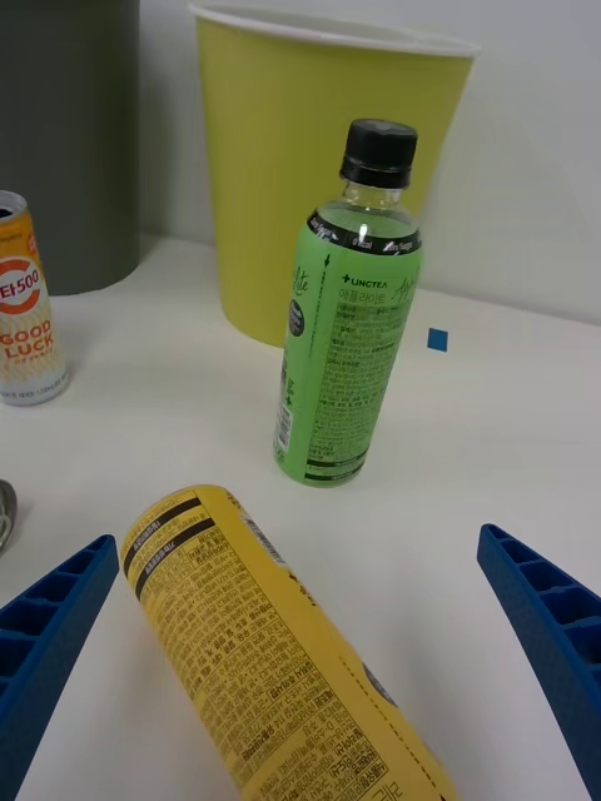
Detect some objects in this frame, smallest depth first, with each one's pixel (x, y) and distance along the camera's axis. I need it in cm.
1. yellow cylindrical container: [292, 712], 16.6 cm
2. green bottle: [358, 254], 21.8 cm
3. yellow bucket: [282, 93], 29.8 cm
4. dark gray bucket: [69, 83], 35.6 cm

